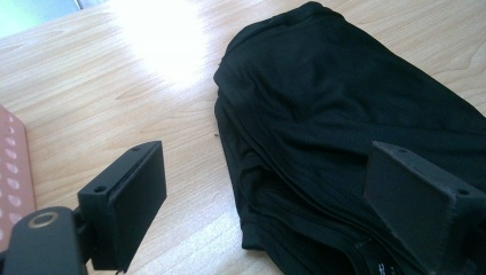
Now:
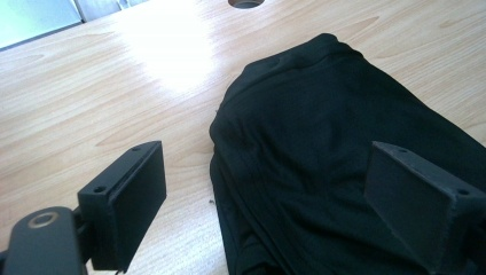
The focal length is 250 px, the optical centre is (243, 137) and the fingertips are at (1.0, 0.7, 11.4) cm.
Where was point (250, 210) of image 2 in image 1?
[248, 132]
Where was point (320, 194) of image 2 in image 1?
[305, 122]
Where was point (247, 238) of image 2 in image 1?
[246, 154]
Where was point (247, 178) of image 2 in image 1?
[245, 107]
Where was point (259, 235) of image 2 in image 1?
[256, 150]
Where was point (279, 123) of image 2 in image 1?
[271, 67]
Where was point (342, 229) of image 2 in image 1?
[322, 142]
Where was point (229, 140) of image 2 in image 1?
[230, 81]
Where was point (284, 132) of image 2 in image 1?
[276, 73]
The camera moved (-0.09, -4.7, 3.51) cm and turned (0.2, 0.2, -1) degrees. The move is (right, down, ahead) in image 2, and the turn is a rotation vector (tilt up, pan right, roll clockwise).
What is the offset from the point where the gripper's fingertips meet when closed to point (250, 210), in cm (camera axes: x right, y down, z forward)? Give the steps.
In image 1: (248, 132)
Lens distortion: small
Without the rotation = (248, 132) rotated by (-0.2, -0.2, 1) degrees = (247, 133)
Shift in y = 133 − 210 = -77 px
Pixels from centre = 133 − 137 = -4 px
Depth = (focal length × move down − pixels from centre × move ahead) ÷ shift = (250 × (-4.7) − (-4) × 3.51) ÷ (-77) = (-1175 − (-14.04)) ÷ (-77) = -1160.96 ÷ (-77) = 15.1 cm
Right of the camera = (x − centre x) × depth ÷ focal length = (250 − 243) × 15.1 ÷ 250 = 0.4 cm
Down from the camera = (y − centre y) × depth ÷ focal length = (210 − 137) × 15.1 ÷ 250 = 4.4 cm
Offset = (right, down, depth) − fingertips = (0.4, 4.4, 15.1) − (1.0, 0.7, 11.4) = (-0.6, 3.7, 3.7) cm
Between the fingers? no
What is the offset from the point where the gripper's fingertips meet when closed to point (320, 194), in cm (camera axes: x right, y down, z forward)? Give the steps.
In image 1: (305, 122)
Lens distortion: small
Without the rotation = (305, 122) rotated by (-0.2, -0.2, 1) degrees = (304, 124)
Shift in y = 124 − 194 = -70 px
Pixels from centre = 124 − 137 = -13 px
Depth = (focal length × move down − pixels from centre × move ahead) ÷ shift = (250 × (-4.7) − (-13) × 3.51) ÷ (-70) = (-1175 − (-45.63)) ÷ (-70) = -1129.37 ÷ (-70) = 16.1 cm
Right of the camera = (x − centre x) × depth ÷ focal length = (320 − 243) × 16.1 ÷ 250 = 5.0 cm
Down from the camera = (y − centre y) × depth ÷ focal length = (194 − 137) × 16.1 ÷ 250 = 3.7 cm
Offset = (right, down, depth) − fingertips = (5.0, 3.7, 16.1) − (1.0, 0.7, 11.4) = (4.0, 3.0, 4.7) cm
Between the fingers? no
